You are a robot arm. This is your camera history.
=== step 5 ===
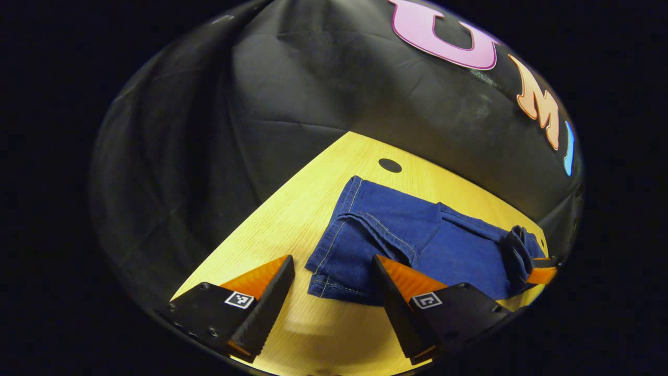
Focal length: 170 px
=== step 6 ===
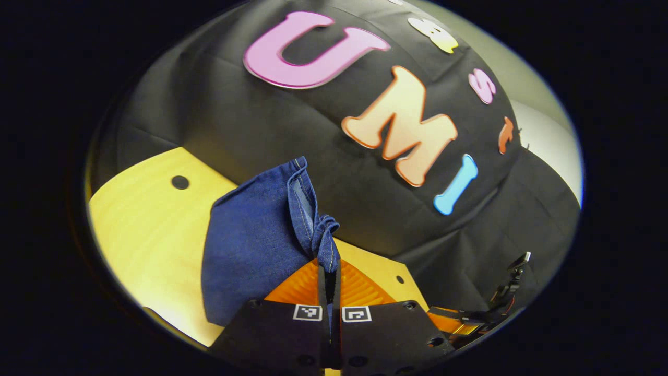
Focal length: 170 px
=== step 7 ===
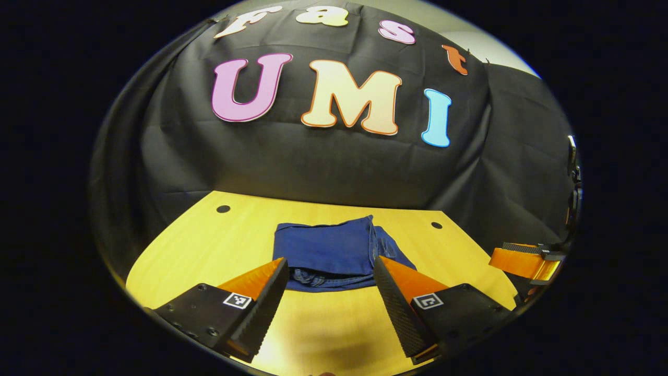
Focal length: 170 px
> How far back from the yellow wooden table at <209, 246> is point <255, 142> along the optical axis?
Approx. 17.9 cm
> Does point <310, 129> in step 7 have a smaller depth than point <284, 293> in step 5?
No
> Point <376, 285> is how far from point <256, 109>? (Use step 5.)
Approx. 57.9 cm
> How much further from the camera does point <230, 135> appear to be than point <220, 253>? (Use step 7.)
Approx. 16.8 cm
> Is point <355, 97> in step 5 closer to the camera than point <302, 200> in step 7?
Yes
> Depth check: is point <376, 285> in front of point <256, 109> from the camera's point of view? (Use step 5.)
Yes
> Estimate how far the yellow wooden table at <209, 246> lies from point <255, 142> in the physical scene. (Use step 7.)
Approx. 40.9 cm
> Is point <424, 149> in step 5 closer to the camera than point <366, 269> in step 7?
No
